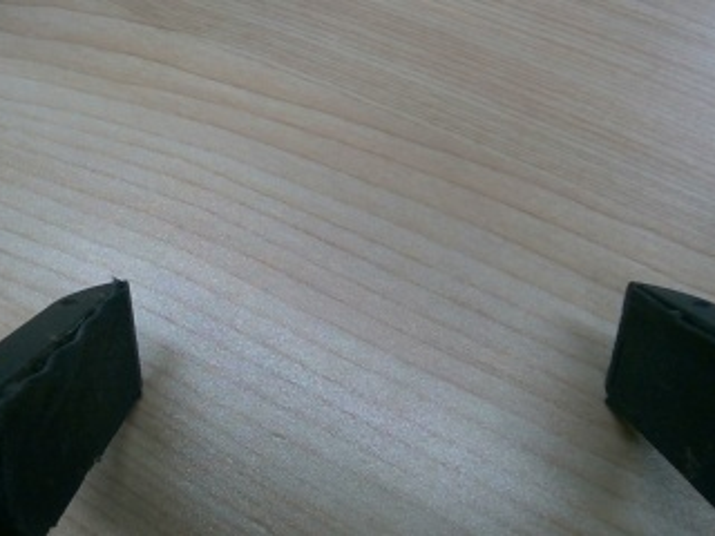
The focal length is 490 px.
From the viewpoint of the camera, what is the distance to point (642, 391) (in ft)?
0.264

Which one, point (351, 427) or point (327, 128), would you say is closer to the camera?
point (351, 427)

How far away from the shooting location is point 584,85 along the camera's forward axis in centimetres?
13.7

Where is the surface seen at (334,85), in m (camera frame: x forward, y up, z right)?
(0.132, 0.050, -0.007)

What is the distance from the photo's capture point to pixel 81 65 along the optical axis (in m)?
0.132

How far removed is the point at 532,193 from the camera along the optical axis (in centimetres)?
11.9

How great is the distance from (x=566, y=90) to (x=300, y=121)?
73 mm

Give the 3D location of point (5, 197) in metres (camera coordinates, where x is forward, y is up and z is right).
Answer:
(0.112, 0.017, -0.085)

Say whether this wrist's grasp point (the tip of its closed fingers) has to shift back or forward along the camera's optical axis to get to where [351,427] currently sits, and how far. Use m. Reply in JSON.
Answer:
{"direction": "back", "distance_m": 0.020}

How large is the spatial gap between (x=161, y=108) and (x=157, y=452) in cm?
8.7

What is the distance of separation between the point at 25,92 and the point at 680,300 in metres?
0.158

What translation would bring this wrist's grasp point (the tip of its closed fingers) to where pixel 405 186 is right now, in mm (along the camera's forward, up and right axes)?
(6, 28, 9)

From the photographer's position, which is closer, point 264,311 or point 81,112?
point 264,311

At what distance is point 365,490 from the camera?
0.288 ft

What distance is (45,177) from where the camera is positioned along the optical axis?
0.377 ft

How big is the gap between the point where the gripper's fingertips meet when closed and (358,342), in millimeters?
14

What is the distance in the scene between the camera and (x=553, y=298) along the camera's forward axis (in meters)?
0.107

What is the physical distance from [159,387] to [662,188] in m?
0.124

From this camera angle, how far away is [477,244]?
112 millimetres

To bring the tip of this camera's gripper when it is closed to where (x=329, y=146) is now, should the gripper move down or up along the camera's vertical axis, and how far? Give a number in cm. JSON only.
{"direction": "up", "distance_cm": 3.9}

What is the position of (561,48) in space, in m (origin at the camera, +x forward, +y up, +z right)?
(0.143, 0.064, 0.059)

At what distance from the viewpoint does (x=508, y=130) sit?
128 millimetres

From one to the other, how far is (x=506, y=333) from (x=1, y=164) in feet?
0.419

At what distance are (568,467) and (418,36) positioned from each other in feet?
0.389

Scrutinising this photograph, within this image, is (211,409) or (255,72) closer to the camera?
(211,409)
